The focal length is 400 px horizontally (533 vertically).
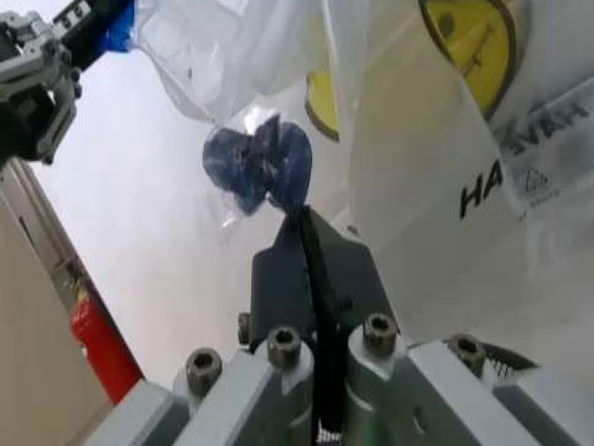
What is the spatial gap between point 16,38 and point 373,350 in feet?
0.891

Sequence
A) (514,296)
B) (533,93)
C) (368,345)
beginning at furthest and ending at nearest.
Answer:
(514,296) > (533,93) > (368,345)

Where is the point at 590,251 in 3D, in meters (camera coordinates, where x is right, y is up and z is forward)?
(0.271, -0.020, 0.391)

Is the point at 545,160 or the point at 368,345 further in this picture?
the point at 545,160

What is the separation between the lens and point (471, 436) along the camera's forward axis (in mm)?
64

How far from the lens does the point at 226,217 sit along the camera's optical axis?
0.601 meters

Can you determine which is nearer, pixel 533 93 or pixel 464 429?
pixel 464 429

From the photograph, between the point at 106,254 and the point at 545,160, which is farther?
the point at 106,254

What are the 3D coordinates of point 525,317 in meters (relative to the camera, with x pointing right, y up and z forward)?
(0.243, -0.076, 0.446)

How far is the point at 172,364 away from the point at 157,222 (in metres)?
0.262

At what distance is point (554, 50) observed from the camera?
35.5 cm

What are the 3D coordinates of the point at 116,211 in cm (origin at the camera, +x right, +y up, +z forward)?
(-34.6, 1.7, 72.6)

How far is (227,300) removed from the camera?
0.664 meters

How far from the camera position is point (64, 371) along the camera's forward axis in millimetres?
1859

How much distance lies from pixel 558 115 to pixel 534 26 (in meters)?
0.061

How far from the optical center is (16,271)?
181.8cm

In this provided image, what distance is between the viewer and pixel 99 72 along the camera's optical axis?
2.039ft

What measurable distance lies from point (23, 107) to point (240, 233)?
1.215 feet

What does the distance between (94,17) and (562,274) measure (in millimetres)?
451

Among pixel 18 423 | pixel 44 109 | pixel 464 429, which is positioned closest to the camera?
pixel 464 429

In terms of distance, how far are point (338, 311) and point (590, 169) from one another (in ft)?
1.204

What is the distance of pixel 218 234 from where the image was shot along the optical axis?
2.043 ft

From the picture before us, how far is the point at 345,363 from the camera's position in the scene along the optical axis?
9.5 centimetres
